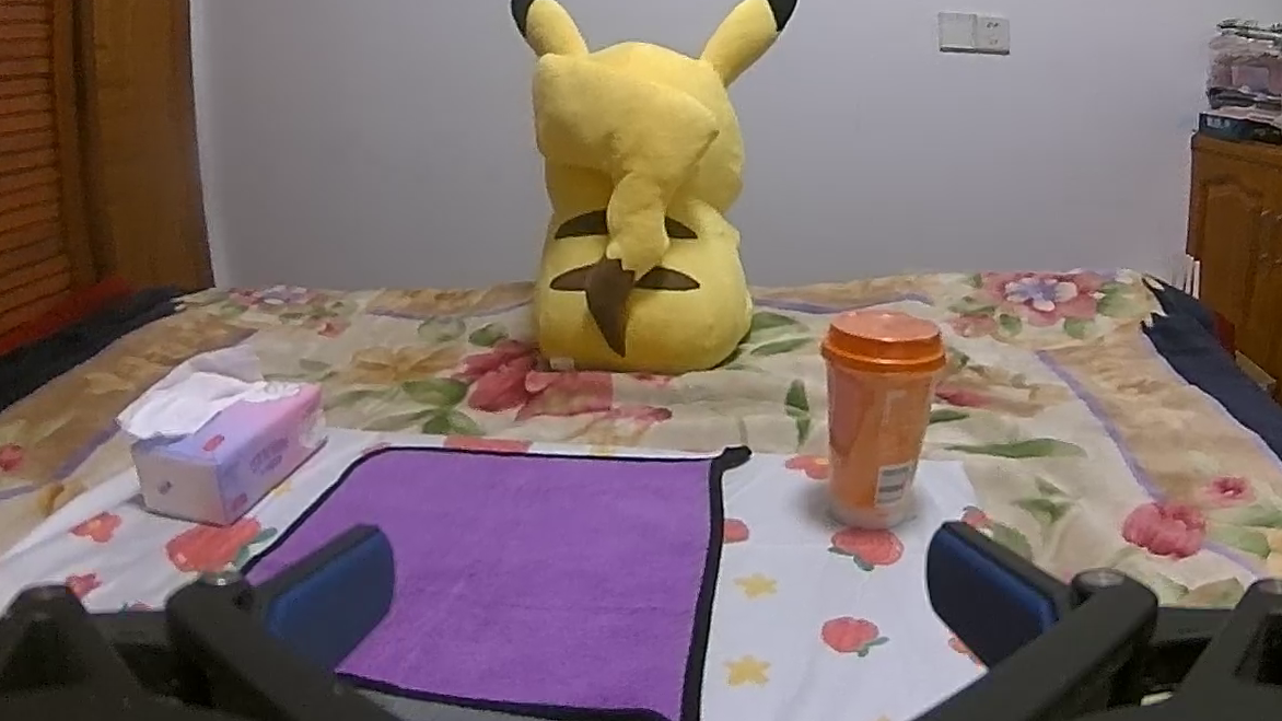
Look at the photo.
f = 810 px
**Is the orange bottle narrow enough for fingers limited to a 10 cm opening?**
Yep.

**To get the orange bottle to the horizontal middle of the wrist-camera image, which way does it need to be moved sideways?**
Left.

